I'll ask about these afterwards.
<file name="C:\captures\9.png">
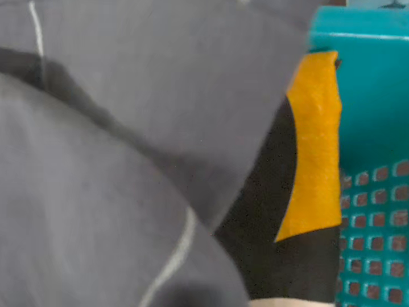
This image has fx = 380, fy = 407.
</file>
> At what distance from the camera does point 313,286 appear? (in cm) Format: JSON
{"value_cm": 18.1}
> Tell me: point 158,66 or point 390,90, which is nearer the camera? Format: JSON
{"value": "point 158,66"}
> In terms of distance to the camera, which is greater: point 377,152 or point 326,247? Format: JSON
{"value": "point 377,152"}
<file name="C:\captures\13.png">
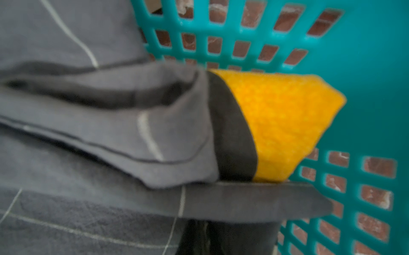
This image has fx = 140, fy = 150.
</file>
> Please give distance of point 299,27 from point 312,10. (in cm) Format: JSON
{"value_cm": 1.0}
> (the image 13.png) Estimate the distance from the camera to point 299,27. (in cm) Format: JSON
{"value_cm": 7.2}
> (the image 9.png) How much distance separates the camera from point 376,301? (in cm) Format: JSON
{"value_cm": 19.9}
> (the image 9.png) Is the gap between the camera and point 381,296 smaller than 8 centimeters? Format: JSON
{"value": false}
